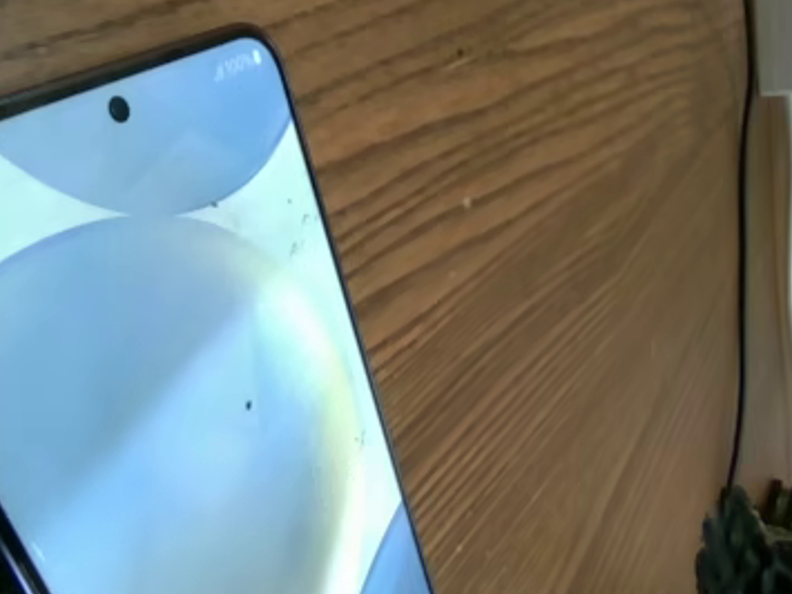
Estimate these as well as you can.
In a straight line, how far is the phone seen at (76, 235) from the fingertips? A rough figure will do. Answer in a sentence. The separation between the fingertips and the phone seen at (76, 235) measures 5 cm.
